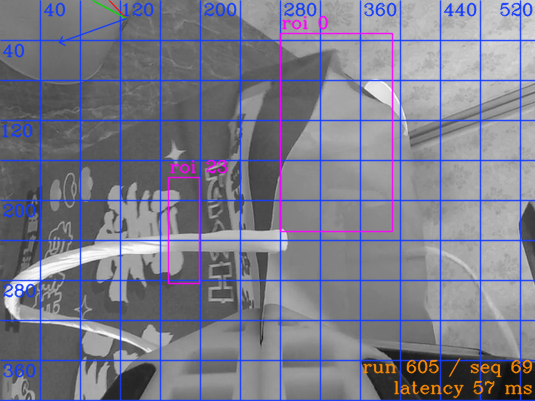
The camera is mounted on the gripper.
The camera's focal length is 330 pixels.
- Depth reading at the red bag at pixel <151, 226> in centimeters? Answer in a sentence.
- That's 15.7 centimetres.
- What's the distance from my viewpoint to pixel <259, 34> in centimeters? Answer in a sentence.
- It's 54.1 centimetres away.
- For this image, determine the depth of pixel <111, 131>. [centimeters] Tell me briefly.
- 34.2 centimetres.
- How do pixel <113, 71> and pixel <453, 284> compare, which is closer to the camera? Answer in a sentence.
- It looks like pixel <113, 71> is nearer.
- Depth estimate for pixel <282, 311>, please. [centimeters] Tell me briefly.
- 8.5 centimetres or so.
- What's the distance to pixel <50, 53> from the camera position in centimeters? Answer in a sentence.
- It's roughly 27.6 centimetres from the lens.
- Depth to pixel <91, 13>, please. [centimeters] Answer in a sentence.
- That's 24.4 centimetres.
